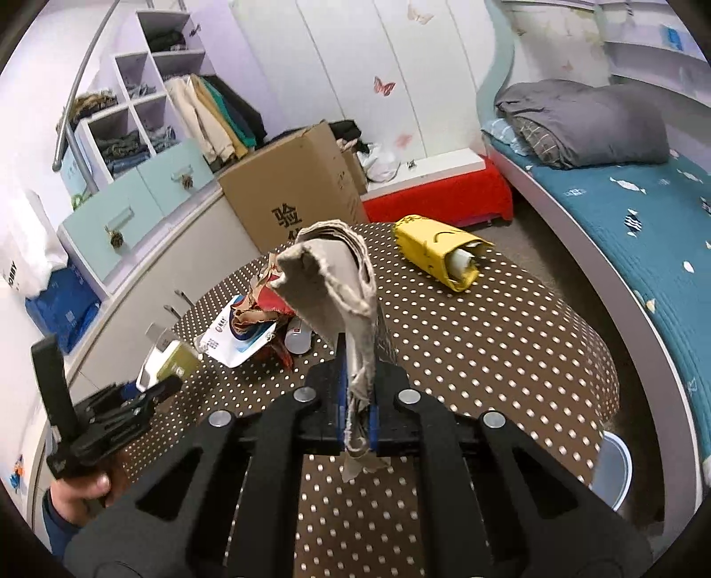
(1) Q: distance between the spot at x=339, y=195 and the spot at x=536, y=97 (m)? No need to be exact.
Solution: Roughly 1.10 meters in a straight line.
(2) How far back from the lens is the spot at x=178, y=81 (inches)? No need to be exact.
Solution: Around 34 inches.
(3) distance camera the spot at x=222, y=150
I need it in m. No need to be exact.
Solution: Close to 1.06 meters.
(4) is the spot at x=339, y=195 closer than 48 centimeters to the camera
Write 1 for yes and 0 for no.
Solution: 0
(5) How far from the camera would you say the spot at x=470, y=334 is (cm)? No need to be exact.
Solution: Close to 20 centimeters.
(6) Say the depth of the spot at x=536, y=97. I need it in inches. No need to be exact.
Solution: Estimated at 36 inches.
